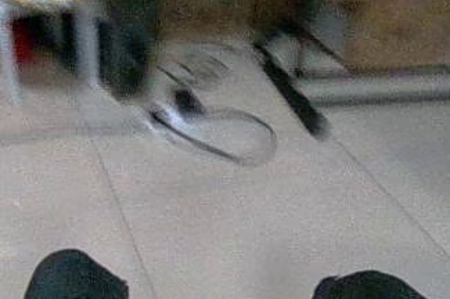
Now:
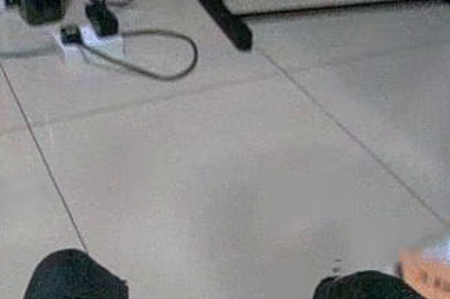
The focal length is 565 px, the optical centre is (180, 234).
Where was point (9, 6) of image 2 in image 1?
[102, 84]
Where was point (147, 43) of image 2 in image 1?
[227, 126]
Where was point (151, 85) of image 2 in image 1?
[229, 167]
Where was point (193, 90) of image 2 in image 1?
[267, 174]
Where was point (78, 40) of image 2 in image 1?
[162, 120]
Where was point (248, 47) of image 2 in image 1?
[322, 135]
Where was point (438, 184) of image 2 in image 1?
out of view
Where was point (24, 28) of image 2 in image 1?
[114, 106]
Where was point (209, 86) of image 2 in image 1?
[283, 170]
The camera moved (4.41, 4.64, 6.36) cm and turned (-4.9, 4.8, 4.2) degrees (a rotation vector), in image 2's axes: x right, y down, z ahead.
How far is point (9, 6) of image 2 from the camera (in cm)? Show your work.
In image 1: (102, 84)
Lens distortion: small
With the camera's turn undone = (102, 84) rotated by (4.9, -4.8, -4.2) degrees = (37, 36)
Disparity in y = 36 − 6 = 30 px
Pixels from centre = 36 − 234 = -198 px
Depth = (focal length × move down − pixels from centre × move ahead) ÷ disparity = (565 × 4.64 − (-198) × 6.36) ÷ 30 = (2621.6 − (-1259.28)) ÷ 30 = 3880.88 ÷ 30 = 129.4 cm
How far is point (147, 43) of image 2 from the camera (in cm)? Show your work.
In image 1: (227, 126)
Lens distortion: small
With the camera's turn undone = (227, 126) rotated by (4.9, -4.8, -4.2) degrees = (170, 74)
Disparity in y = 74 − 43 = 31 px
Pixels from centre = 74 − 234 = -160 px
Depth = (focal length × move down − pixels from centre × move ahead) ÷ disparity = (565 × 4.64 − (-160) × 6.36) ÷ 31 = (2621.6 − (-1017.6)) ÷ 31 = 3639.2 ÷ 31 = 117.4 cm
